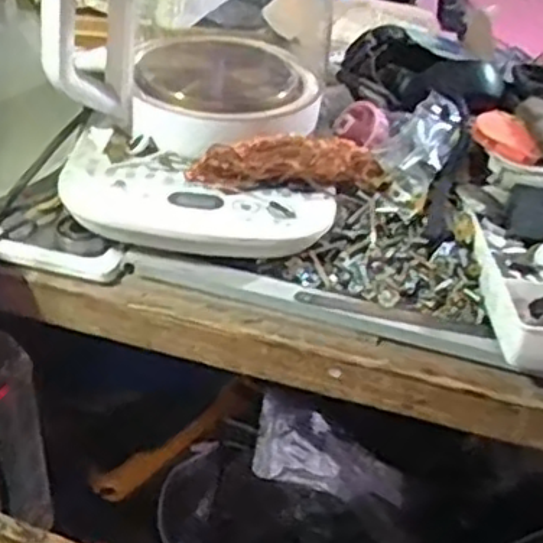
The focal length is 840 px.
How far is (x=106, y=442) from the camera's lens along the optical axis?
0.850 m

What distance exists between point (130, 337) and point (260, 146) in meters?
0.139

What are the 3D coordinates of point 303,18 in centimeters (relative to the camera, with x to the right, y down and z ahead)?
(2.4, -19.1, 62.8)

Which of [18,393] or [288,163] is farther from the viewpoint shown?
[18,393]

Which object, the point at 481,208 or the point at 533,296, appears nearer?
the point at 533,296

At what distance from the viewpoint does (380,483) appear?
781 mm

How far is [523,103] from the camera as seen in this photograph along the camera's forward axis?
0.568 metres

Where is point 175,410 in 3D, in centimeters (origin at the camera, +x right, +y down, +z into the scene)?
(-10.0, 14.4, 87.1)

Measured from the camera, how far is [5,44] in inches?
19.76

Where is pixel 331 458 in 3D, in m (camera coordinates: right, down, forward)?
(0.053, 0.168, 0.770)

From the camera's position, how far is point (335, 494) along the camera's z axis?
28.19 inches

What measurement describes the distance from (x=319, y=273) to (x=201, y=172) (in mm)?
95

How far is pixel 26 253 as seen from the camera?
1.620 ft

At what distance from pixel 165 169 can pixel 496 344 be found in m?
0.220

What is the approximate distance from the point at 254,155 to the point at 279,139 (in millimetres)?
20

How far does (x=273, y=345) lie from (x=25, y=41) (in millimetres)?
241

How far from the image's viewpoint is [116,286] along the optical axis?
0.489 meters

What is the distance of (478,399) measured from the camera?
452mm

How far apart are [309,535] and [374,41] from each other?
0.422 meters

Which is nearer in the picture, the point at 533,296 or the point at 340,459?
the point at 533,296

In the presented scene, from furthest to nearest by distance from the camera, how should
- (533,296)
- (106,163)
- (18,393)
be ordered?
1. (18,393)
2. (106,163)
3. (533,296)

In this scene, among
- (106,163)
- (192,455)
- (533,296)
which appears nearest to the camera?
(533,296)

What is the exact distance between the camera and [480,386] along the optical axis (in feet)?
1.478
